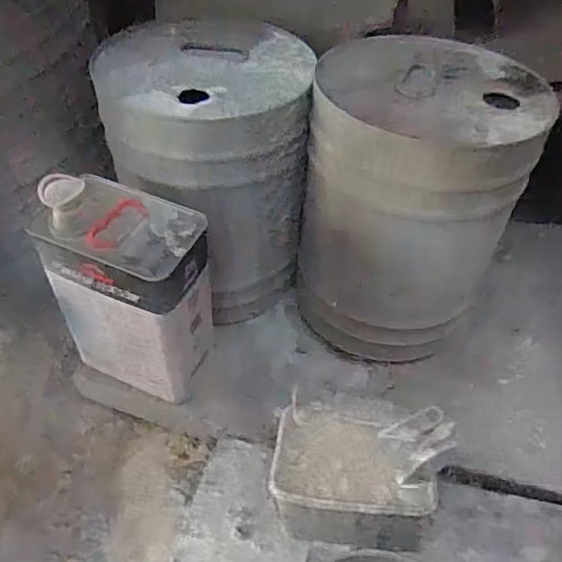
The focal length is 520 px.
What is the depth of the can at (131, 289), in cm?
62.2
